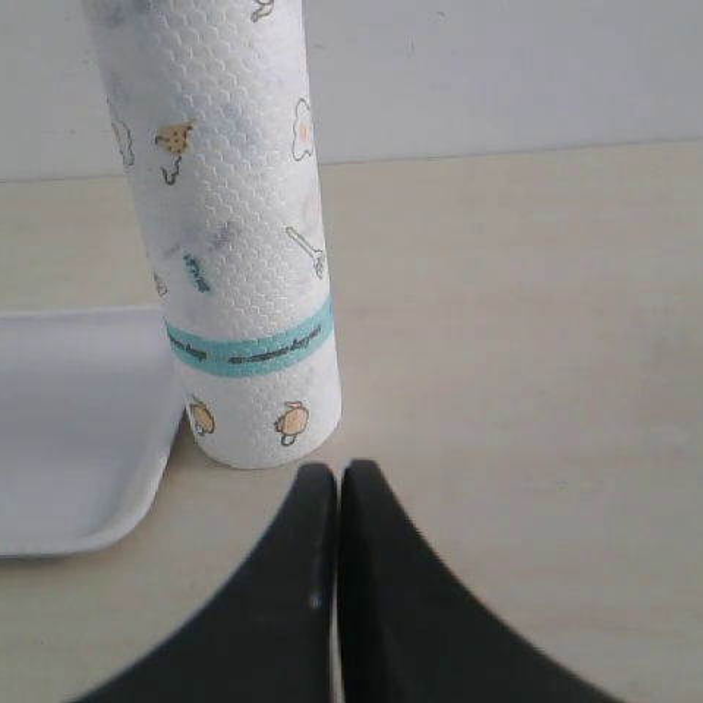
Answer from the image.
You point straight at the paper towel roll near (204, 76) after moving 4.7 cm to the left and 6.4 cm up.
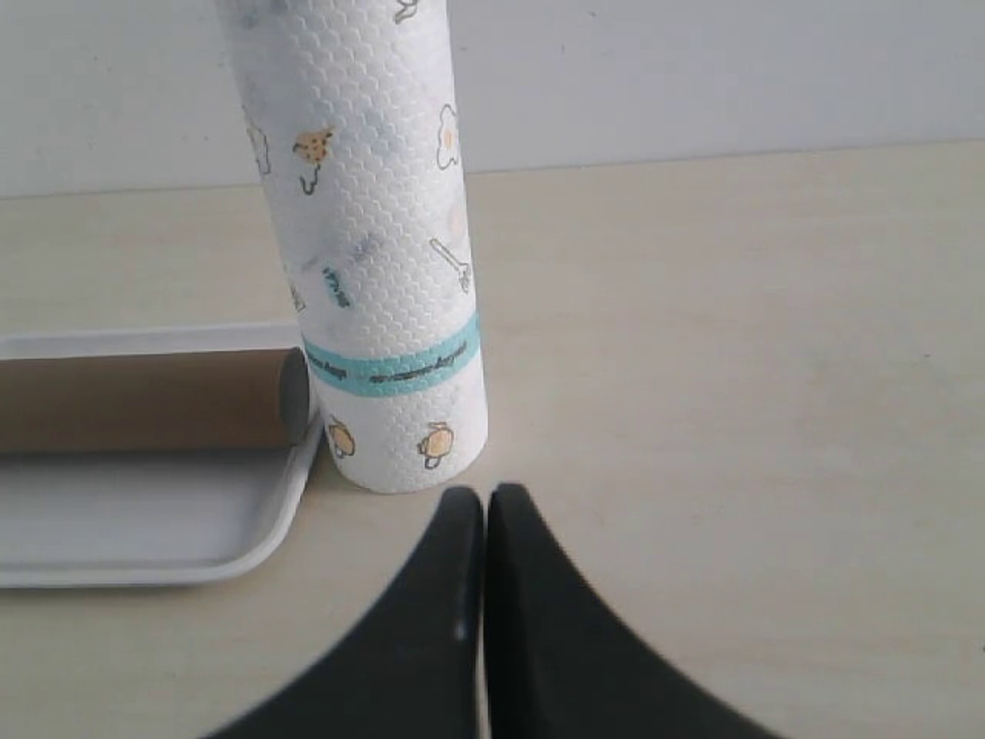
You point straight at the paper towel roll near (343, 80) after moving 4.7 cm to the left and 6.4 cm up.
